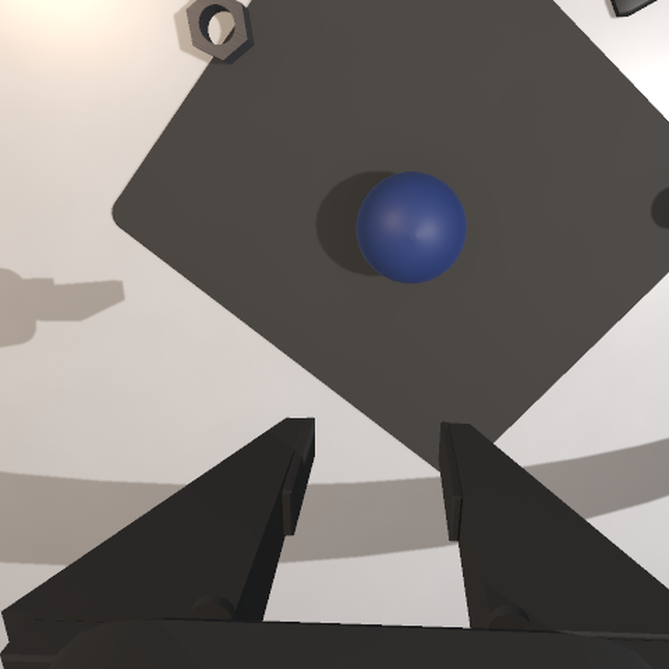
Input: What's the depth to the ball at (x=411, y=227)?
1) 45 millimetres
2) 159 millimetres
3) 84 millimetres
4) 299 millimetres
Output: 4
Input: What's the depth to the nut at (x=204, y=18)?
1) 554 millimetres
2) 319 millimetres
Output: 2
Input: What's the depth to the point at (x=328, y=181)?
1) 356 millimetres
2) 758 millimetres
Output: 1
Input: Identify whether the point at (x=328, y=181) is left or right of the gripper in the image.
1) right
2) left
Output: 2
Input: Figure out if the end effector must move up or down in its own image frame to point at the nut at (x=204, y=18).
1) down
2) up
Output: 2
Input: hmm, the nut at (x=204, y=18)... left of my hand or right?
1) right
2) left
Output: 2
